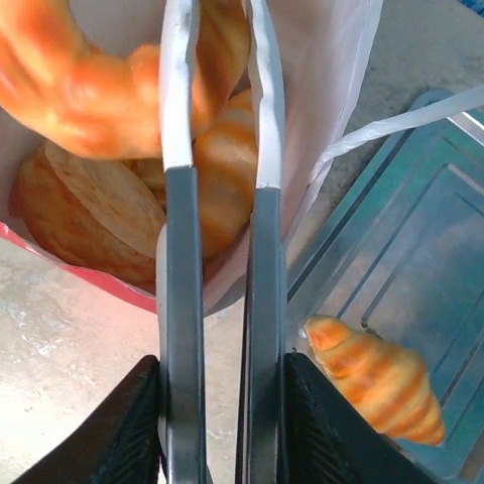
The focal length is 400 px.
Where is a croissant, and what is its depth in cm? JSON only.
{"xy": [382, 377], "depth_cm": 32.7}
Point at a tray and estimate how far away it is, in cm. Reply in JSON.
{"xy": [425, 257], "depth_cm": 39.8}
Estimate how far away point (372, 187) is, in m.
0.404
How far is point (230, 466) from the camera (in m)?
0.347
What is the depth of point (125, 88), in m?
0.124
